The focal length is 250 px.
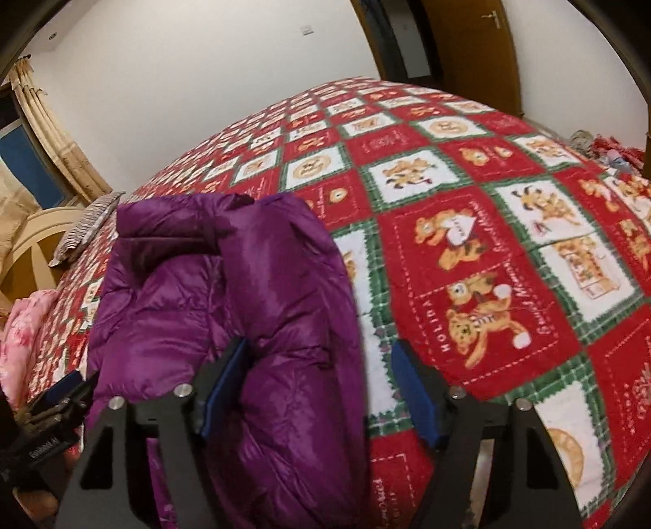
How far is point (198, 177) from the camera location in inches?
19.23

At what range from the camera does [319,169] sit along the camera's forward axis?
0.278 m

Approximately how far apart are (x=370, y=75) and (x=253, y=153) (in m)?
1.884

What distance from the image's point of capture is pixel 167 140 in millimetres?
1573

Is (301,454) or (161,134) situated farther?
(161,134)

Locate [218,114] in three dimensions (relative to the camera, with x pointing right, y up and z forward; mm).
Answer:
(-789, 1296, 1553)

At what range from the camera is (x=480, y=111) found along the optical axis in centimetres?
26.1

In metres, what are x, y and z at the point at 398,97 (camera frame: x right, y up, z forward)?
(0.166, 0.372, 0.397)

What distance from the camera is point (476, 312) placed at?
0.110m

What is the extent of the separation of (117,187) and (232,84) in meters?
1.258

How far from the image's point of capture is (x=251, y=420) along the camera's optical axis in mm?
84

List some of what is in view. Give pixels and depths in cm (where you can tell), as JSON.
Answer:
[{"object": "blanket", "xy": [488, 228], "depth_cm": 13.6}, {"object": "jacket", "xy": [228, 285]}]

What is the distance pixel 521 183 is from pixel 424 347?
17.1 centimetres

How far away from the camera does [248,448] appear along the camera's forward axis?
3.01 inches

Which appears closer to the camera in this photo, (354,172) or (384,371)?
(384,371)

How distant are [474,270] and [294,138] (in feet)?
1.297

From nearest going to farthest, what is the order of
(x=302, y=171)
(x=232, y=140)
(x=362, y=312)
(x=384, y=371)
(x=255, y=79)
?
(x=384, y=371), (x=362, y=312), (x=302, y=171), (x=232, y=140), (x=255, y=79)

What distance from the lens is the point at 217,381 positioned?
78 mm
